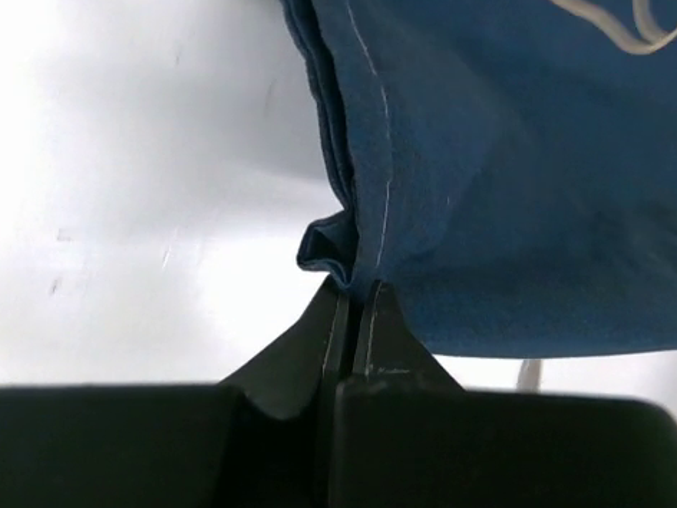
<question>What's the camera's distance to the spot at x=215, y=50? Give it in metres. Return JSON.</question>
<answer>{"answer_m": 0.255}</answer>
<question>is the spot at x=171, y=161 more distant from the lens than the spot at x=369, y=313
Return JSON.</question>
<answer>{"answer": true}</answer>
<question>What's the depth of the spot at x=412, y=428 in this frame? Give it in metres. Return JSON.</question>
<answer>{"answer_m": 0.034}</answer>
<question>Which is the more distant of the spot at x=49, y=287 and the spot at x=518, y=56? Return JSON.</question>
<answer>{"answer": "spot at x=518, y=56"}</answer>
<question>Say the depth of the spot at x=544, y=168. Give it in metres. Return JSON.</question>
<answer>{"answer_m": 0.340}</answer>
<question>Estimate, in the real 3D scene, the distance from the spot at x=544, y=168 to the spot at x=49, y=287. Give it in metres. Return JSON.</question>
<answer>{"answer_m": 0.279}</answer>
